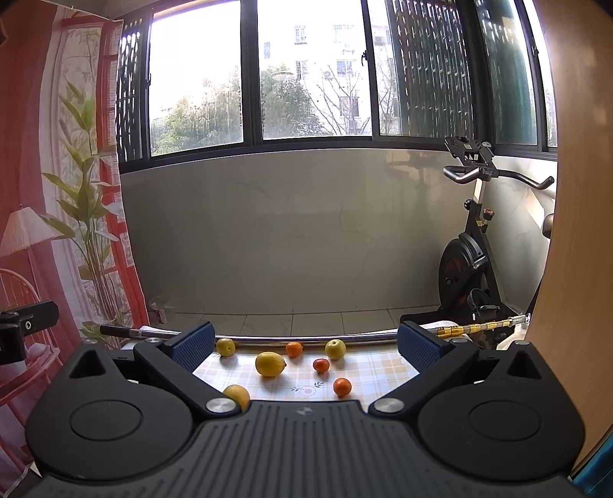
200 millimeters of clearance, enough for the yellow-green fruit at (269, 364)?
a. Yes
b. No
a. Yes
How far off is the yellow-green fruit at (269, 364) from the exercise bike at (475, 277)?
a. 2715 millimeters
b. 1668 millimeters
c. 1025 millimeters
c. 1025 millimeters
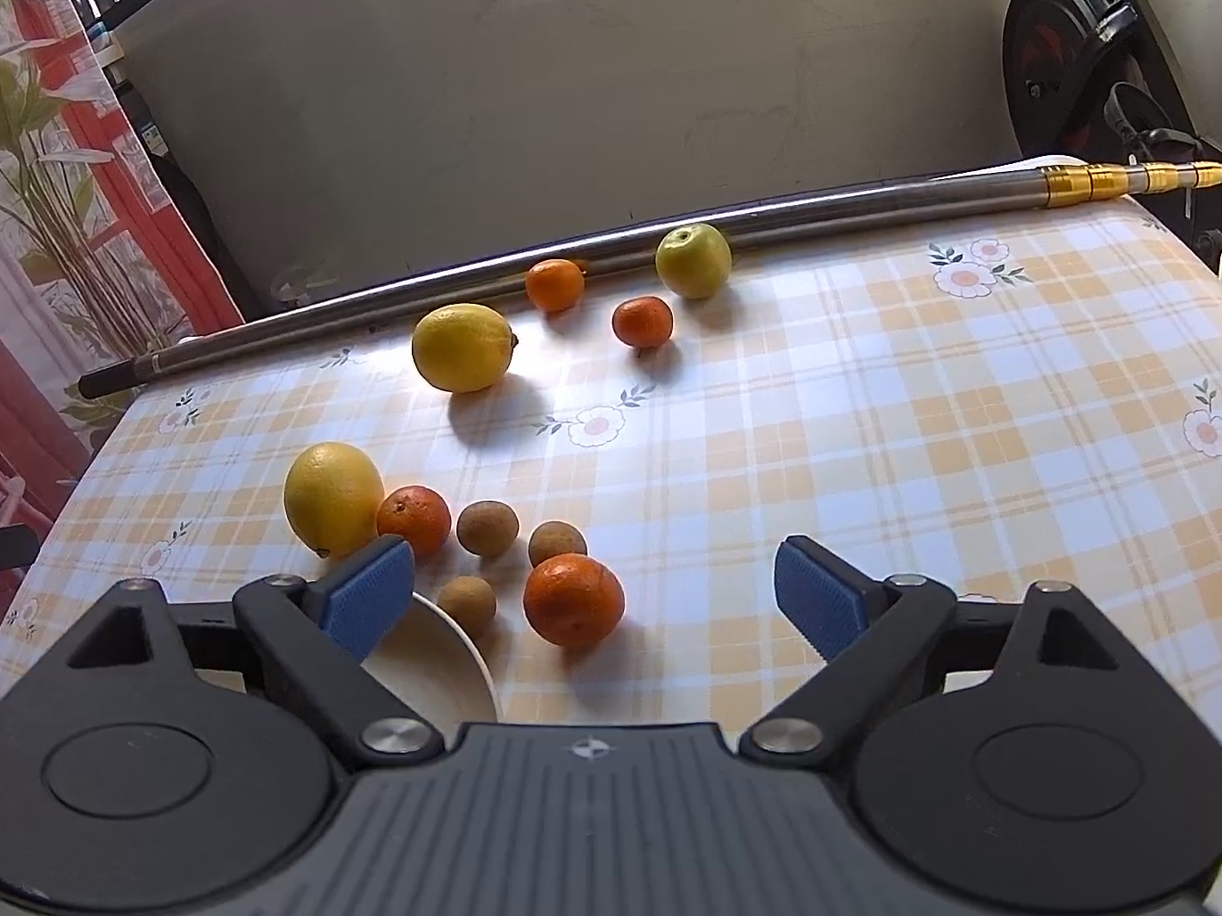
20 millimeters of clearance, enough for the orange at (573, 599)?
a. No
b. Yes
a. No
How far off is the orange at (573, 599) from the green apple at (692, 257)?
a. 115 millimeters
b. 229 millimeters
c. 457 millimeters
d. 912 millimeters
b. 229 millimeters
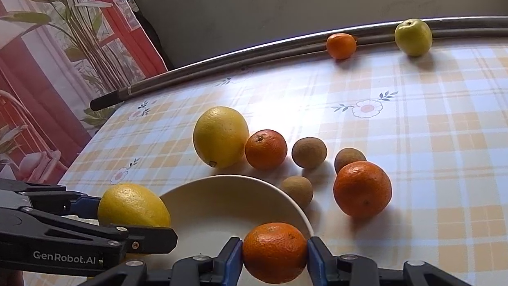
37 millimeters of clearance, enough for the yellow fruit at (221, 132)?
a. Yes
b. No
b. No
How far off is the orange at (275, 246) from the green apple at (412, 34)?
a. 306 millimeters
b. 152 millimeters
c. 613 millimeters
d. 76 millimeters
a. 306 millimeters
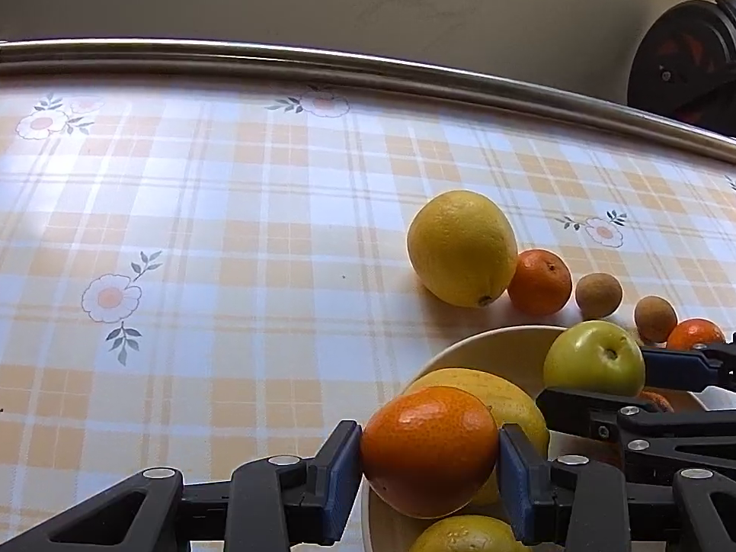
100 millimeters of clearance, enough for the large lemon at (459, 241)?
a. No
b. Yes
b. Yes
